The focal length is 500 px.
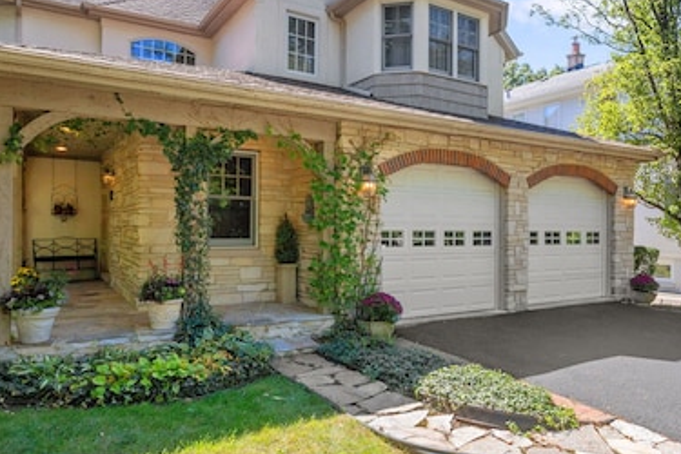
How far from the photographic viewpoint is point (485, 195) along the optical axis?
29.1ft

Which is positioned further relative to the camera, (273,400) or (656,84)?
(656,84)

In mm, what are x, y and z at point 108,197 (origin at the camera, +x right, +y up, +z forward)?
(-5006, 663, 11070)

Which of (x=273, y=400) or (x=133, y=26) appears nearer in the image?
(x=273, y=400)

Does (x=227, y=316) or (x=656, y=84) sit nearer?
(x=227, y=316)

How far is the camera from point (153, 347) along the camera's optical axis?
234 inches

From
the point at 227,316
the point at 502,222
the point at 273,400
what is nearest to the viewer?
the point at 273,400

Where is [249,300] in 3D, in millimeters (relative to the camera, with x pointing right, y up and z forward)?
(-1475, -1207, 8312)

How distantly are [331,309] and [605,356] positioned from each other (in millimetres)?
3718

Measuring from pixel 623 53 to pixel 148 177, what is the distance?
9959mm

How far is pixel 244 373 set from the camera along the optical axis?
5523 mm

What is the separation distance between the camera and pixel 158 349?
585 centimetres

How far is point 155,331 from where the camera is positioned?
20.5ft

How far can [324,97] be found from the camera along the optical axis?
686cm

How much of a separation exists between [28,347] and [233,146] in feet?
10.7

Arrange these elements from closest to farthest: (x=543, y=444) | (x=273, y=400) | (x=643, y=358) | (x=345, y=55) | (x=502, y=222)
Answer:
(x=543, y=444)
(x=273, y=400)
(x=643, y=358)
(x=502, y=222)
(x=345, y=55)

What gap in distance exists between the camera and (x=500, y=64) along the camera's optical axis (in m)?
12.5

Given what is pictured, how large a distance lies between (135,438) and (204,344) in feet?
6.15

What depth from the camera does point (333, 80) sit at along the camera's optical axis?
34.6ft

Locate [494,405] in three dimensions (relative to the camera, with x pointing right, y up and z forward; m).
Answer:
(1.37, -1.58, 4.33)

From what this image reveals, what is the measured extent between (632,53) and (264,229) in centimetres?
840

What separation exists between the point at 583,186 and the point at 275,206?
254 inches

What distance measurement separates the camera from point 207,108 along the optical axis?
6.47m
